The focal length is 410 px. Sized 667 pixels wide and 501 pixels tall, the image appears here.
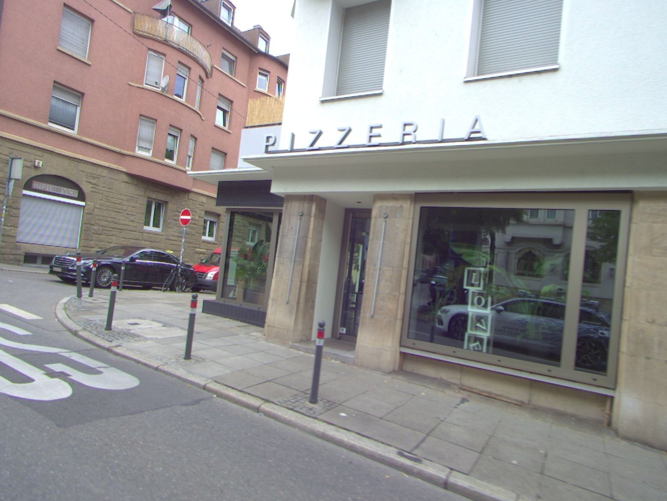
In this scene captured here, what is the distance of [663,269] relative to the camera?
15.2 ft

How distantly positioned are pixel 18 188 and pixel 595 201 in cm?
1976

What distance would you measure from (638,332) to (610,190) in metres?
1.62

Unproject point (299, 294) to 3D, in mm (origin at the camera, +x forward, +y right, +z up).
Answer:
(7052, -587, -732)

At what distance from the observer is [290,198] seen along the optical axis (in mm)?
7476

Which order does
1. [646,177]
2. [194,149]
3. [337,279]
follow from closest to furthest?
[646,177] < [337,279] < [194,149]

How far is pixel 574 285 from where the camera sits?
5127 mm

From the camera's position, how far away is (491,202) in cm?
575

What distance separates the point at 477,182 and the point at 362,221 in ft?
11.1

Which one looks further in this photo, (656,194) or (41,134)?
(41,134)

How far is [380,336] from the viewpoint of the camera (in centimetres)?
617

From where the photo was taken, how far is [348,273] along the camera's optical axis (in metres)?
8.27

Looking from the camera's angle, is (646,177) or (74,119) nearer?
(646,177)

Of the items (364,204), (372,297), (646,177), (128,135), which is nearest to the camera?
(646,177)

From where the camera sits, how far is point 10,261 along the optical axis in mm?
16565

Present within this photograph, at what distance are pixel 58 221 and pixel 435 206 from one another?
1821 centimetres

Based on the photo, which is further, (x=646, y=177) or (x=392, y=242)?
(x=392, y=242)

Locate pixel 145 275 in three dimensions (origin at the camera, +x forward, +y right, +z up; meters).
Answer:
(14.25, -6.51, -0.85)

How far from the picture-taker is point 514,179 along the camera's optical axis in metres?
5.46

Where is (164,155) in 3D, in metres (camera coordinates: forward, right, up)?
(21.38, -8.72, 4.67)

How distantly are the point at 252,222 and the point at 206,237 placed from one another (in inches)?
115

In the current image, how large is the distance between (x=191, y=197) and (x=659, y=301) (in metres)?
22.9

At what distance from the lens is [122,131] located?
20.3 meters
